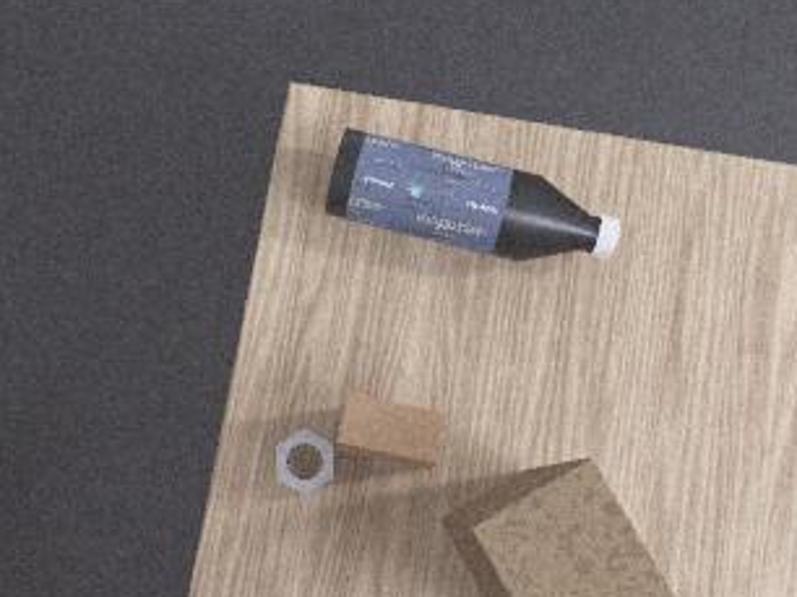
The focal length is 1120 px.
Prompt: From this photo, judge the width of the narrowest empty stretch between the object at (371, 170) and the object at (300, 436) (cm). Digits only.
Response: 14.8

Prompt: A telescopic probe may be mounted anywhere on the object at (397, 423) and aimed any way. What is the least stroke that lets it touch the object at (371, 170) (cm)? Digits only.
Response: 12.1

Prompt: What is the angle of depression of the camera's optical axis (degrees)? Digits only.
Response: 80

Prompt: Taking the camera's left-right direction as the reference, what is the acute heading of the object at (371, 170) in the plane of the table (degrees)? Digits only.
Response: 14

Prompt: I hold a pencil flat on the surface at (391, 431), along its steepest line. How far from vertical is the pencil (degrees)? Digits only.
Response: 90

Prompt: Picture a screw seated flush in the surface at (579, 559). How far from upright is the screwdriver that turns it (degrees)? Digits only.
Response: 0

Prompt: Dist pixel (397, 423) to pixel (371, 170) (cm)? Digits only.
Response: 17.9

